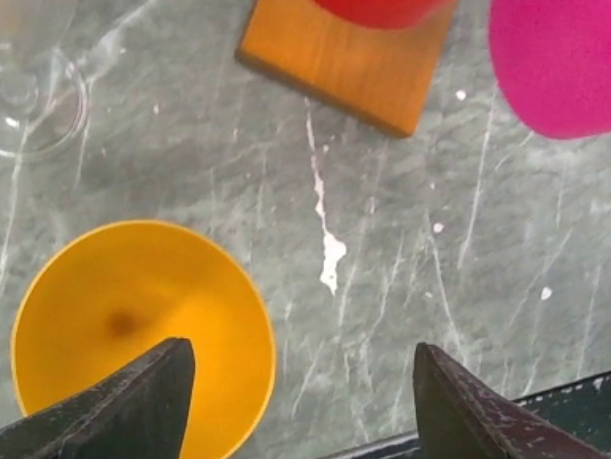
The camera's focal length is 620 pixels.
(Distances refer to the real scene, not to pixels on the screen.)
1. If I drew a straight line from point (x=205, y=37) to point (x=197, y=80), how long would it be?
1.0 in
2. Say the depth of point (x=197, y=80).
14.6 in
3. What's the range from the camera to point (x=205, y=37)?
14.7 in
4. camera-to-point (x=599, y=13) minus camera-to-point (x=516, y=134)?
-9.8 in
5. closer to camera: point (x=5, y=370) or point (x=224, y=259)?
point (x=224, y=259)
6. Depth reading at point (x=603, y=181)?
18.9 in
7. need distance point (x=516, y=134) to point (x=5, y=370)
14.4 in
